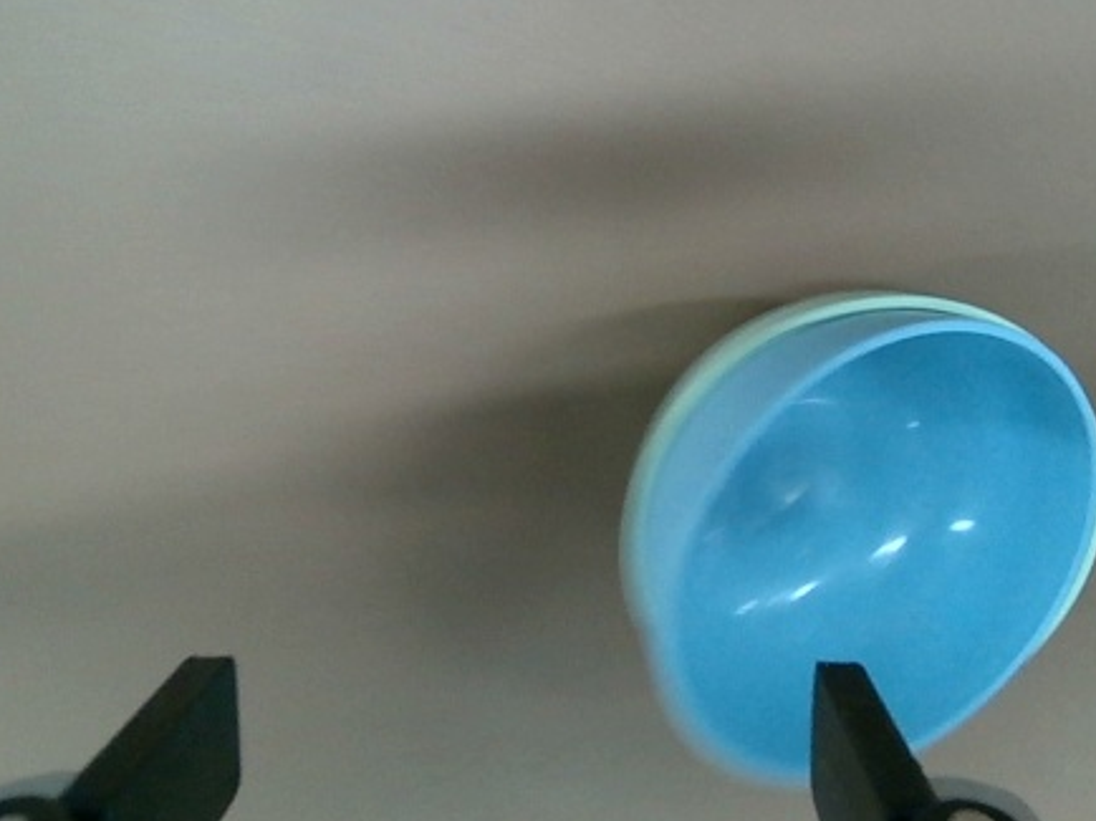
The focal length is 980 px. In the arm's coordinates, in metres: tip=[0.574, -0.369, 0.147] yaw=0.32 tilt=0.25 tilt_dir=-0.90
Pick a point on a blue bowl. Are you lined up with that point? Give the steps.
Blue bowl: at (867, 486)
Going straight down, the gripper lands at: (515, 361)
Offset right in the picture ≈ 0.111 m
Offset up in the picture ≈ -0.041 m
Picture right, in the arm's axes = (cos(yaw), sin(yaw)) = (cos(0.32), sin(0.32)) = (0.949, 0.315)
Picture up, in the arm's axes = (-sin(yaw), cos(yaw)) = (-0.315, 0.949)
Move = offset right × picture right + offset up × picture up = 0.111 × (0.949, 0.315) + (-0.041) × (-0.315, 0.949) = (0.118, -0.004) m
New position = tip + move = (0.574, -0.369) + (0.118, -0.004) = (0.692, -0.373) m
Length of the move = √(0.118² + (-0.004)²) = 0.118 m
Lined up (within 0.02 m)? 0.118 ≥ 0.02, so no
